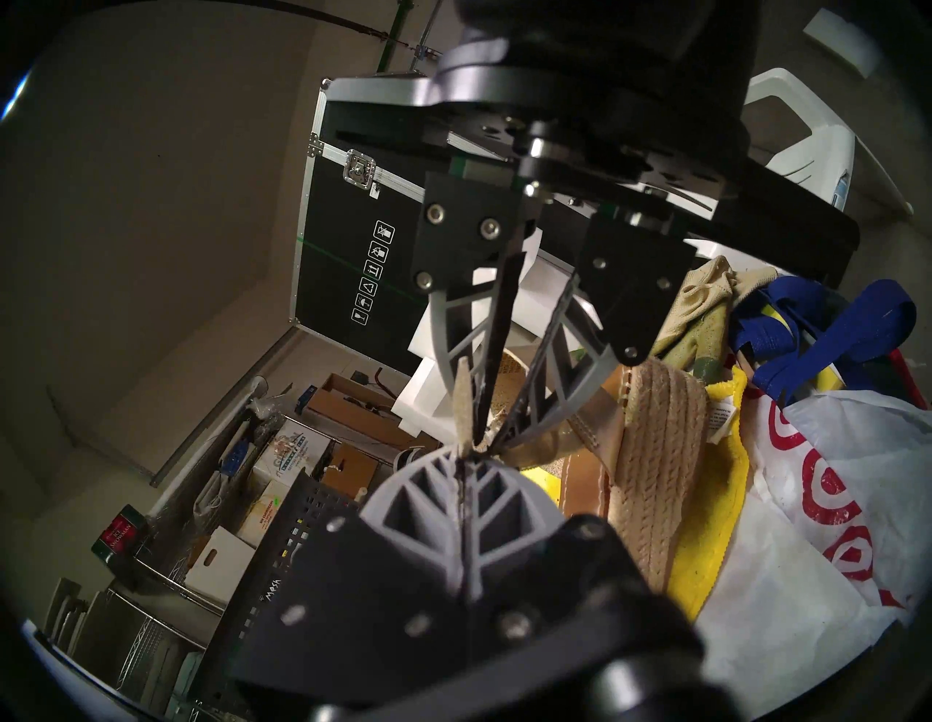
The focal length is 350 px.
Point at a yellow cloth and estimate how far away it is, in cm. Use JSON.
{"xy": [716, 504], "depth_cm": 17.9}
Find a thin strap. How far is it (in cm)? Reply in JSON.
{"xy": [462, 397], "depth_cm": 11.5}
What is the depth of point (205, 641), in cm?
151.0
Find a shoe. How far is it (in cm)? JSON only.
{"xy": [655, 453], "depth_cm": 17.7}
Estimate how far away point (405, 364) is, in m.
1.65
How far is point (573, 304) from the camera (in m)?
0.10
